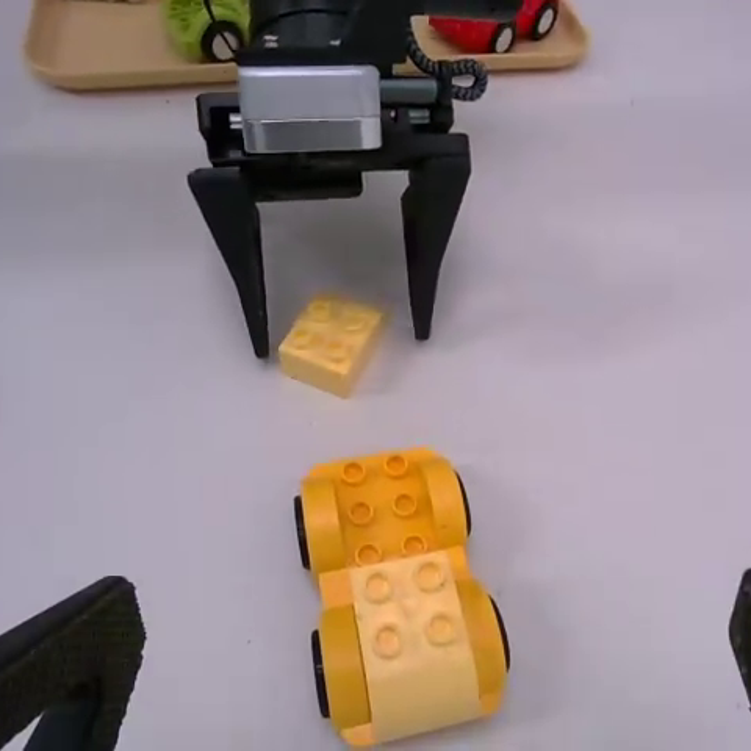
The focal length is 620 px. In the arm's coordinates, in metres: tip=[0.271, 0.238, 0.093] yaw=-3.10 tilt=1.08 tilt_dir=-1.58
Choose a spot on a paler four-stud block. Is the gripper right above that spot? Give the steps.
Paler four-stud block: pixel (415, 681)
Spot straight below the gripper: (402, 707)
Offset right in the image: about 0.003 m
Offset up in the image: about 0.007 m
Image right, in the arm's axes = (cos(yaw), sin(yaw)) = (cos(-3.10), sin(-3.10)) = (-0.999, -0.042)
Image up, in the arm's axes = (-sin(yaw), cos(yaw)) = (0.042, -0.999)
Move = offset right * image right + offset up * image up = 0.003 * (-0.999, -0.042) + 0.007 * (0.042, -0.999) = (-0.003, -0.007) m
New position = tip + move = (0.271, 0.238) + (-0.003, -0.007) = (0.268, 0.231) m
Distance to move = sqrt((-0.003)^2 + (-0.007)^2) = 0.008 m
Lined up (within 0.02 m)? 0.008 < 0.02, so yes
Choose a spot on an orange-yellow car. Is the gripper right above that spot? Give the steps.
Orange-yellow car: pixel (387, 510)
Spot straight below the gripper: (402, 707)
Offset right in the image: about -0.006 m
Offset up in the image: about 0.065 m
Image right, in the arm's axes = (cos(yaw), sin(yaw)) = (cos(-3.10), sin(-3.10)) = (-0.999, -0.042)
Image up, in the arm's axes = (-sin(yaw), cos(yaw)) = (0.042, -0.999)
Move = offset right * image right + offset up * image up = -0.006 * (-0.999, -0.042) + 0.065 * (0.042, -0.999) = (0.009, -0.065) m
New position = tip + move = (0.271, 0.238) + (0.009, -0.065) = (0.280, 0.173) m
Distance to move = sqrt(0.009^2 + (-0.065)^2) = 0.066 m
Lined up (within 0.02 m)? 0.066 >= 0.02, so no
